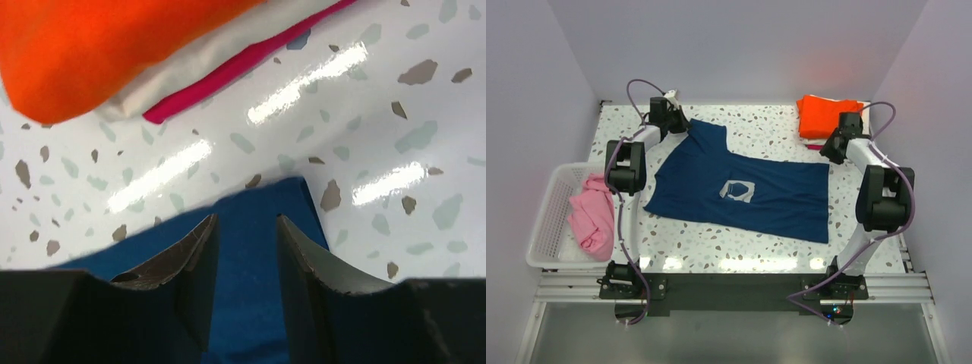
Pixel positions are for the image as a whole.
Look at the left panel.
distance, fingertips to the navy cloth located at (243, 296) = 11 cm
